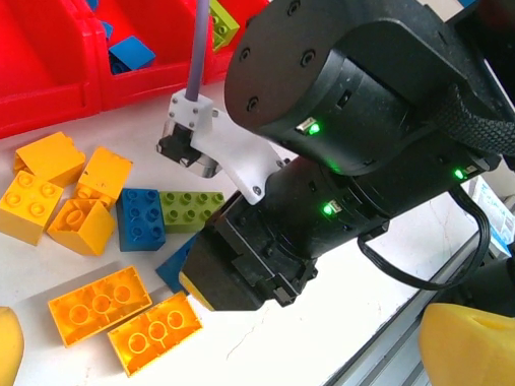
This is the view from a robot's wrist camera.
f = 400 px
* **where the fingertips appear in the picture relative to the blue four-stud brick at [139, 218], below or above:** below
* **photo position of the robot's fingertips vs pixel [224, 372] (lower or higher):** higher
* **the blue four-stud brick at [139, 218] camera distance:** 12 inches
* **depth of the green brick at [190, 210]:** 13 inches
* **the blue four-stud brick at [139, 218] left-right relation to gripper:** left
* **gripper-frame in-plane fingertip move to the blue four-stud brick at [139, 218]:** left 2 inches, down 4 inches
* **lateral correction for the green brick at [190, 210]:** left
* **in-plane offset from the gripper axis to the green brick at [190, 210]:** left 1 inch, down 4 inches
